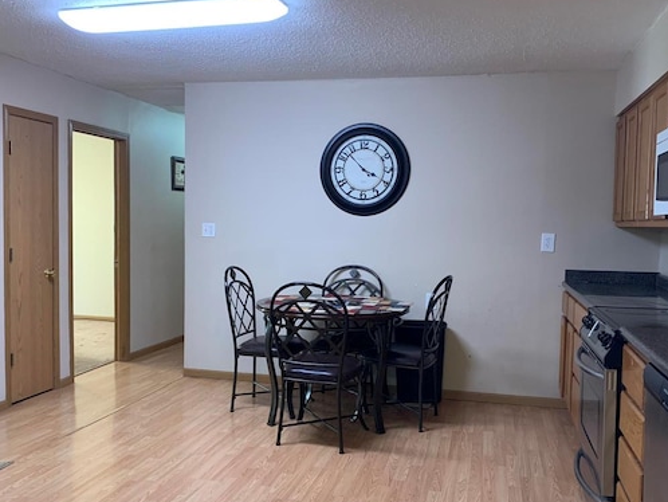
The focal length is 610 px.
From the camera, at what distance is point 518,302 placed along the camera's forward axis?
14.0 ft

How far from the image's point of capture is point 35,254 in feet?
13.9

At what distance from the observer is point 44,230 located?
14.2 feet

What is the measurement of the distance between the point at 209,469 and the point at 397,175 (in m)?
2.36

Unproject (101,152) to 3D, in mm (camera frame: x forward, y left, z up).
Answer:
(7091, 2688, 1137)

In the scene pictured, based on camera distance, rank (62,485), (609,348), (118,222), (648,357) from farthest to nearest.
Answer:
1. (118,222)
2. (62,485)
3. (609,348)
4. (648,357)

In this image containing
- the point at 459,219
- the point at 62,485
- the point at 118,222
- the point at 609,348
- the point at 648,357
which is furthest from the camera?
the point at 118,222

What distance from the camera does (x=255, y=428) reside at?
12.1 feet

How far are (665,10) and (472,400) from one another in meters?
2.69

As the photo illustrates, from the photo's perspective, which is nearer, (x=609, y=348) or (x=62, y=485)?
(x=609, y=348)

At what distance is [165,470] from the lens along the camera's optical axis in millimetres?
3045

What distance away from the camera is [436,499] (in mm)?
2772

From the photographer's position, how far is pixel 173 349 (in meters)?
5.86

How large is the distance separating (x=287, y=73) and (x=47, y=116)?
1.72m

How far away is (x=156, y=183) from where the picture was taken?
18.8ft

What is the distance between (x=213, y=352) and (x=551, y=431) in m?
2.55

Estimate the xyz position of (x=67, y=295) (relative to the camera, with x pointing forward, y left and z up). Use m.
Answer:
(4.59, 2.00, -0.34)

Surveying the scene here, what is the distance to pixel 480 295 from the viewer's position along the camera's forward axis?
4317 mm

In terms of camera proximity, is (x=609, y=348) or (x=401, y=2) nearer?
(x=609, y=348)

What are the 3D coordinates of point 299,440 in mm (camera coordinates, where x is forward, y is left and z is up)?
(3498, 197, -1092)

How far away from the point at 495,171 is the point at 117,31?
8.40ft

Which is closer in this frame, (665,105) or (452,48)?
(665,105)

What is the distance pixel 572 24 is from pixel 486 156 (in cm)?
124
